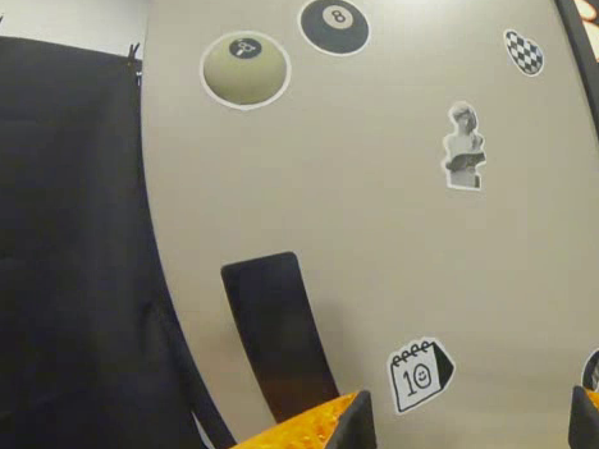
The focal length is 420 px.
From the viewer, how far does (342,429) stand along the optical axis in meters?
0.120

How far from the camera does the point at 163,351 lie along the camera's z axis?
0.771m

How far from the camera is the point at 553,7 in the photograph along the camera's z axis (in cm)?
29.5

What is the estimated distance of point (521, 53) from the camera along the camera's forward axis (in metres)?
0.267

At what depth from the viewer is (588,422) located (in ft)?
0.309
